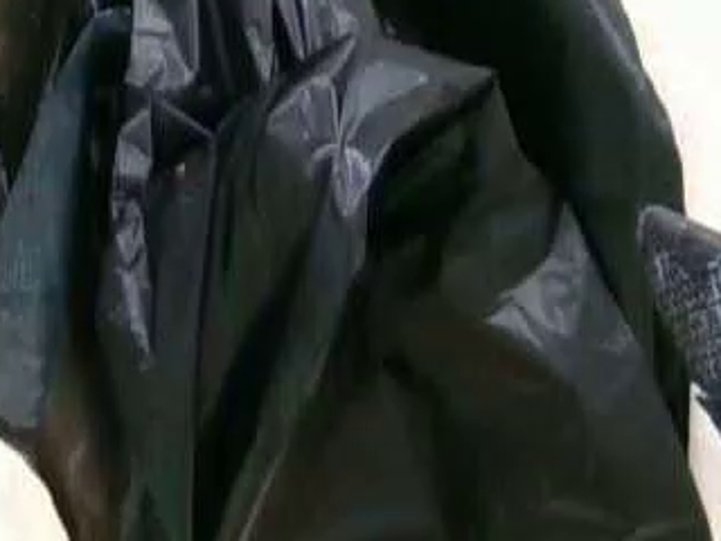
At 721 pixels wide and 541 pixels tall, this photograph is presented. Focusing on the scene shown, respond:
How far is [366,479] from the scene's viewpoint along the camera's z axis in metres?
0.36

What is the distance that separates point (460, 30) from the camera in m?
0.31

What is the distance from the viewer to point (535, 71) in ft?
1.01

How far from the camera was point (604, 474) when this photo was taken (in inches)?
12.71

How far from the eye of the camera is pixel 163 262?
9.22 inches

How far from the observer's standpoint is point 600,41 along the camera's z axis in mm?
297

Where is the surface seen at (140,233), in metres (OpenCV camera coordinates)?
(-0.072, -0.009, 0.233)

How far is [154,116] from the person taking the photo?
233 millimetres

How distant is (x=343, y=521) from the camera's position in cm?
37.2

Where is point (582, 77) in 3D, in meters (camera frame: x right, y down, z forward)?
(0.085, -0.057, 0.303)

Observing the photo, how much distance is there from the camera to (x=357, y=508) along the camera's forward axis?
1.209 feet

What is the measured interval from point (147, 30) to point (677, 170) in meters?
0.21

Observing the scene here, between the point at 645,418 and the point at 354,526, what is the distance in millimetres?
137

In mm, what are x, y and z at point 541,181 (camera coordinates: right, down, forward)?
(71, -27, 313)

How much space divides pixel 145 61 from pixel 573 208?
0.18m
